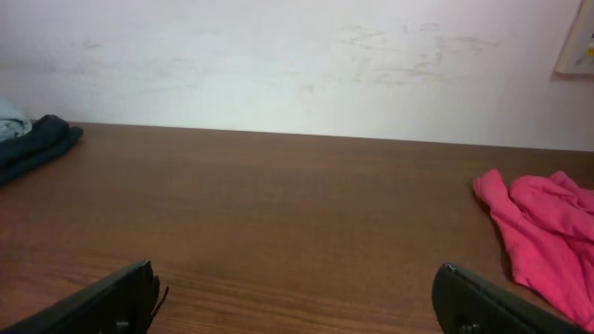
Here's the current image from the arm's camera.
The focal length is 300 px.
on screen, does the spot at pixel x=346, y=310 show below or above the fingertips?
below
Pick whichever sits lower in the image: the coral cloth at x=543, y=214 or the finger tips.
the finger tips
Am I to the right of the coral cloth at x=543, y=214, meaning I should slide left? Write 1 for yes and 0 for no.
0
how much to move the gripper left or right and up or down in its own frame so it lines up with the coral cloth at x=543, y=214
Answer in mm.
right by 300 / down by 132
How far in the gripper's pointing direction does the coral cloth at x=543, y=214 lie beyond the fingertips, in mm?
235
